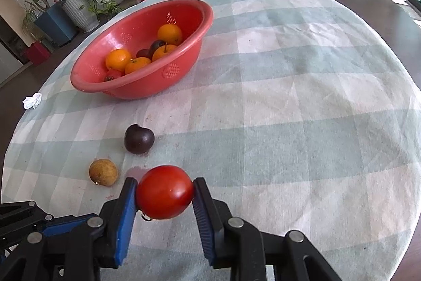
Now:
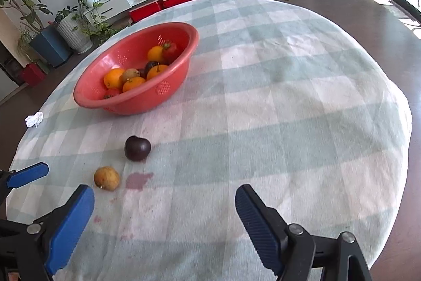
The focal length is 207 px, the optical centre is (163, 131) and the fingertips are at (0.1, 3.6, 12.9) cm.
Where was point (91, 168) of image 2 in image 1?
[87, 157]
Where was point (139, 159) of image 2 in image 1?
[140, 152]
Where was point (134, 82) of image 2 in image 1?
[138, 63]
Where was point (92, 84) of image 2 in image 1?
[92, 64]
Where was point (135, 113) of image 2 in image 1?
[138, 98]
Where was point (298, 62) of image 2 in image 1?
[323, 52]
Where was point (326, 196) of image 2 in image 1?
[349, 211]
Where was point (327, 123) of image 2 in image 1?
[355, 126]
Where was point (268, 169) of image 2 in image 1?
[289, 174]
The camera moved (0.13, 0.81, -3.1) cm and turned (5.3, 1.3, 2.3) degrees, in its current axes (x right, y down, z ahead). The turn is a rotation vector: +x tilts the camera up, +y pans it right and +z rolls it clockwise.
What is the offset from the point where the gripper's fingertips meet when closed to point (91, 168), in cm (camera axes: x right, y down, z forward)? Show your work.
In image 1: (87, 157)
Lens distortion: small
With the camera's turn undone = (87, 157) rotated by (-5.3, -1.3, -2.3) degrees = (82, 180)
Shift in y = 180 - 168 = 12 px
Pixels from centre = 180 - 131 = 49 px
Depth = (focal length * move down - pixels from centre * move ahead) / shift = (207 * 0.81 - 49 * (-3.1)) / 12 = (167.67 - (-151.9)) / 12 = 319.57 / 12 = 26.6 cm
Right of the camera: about -9.9 cm
Down from the camera: about 5.0 cm
From the fingertips = (right, down, depth) - fingertips = (-9.9, 5.0, 26.6) - (0.1, 3.6, 12.9) = (-10.0, 1.4, 13.7) cm
Between the fingers? no
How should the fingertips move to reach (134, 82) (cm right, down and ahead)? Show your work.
In image 1: (138, 63)
Lens distortion: small
With the camera's turn undone = (138, 63) rotated by (-5.3, -1.3, -2.3) degrees = (132, 85)
Shift in y = 85 - 82 = 3 px, too small to triangulate
Estimated depth: about 28.2 cm
Right of the camera: about -4.1 cm
Down from the camera: about -6.9 cm
From the fingertips = (right, down, depth) - fingertips = (-4.1, -6.9, 28.2) - (0.1, 3.6, 12.9) = (-4.2, -10.5, 15.3) cm
Between the fingers? no
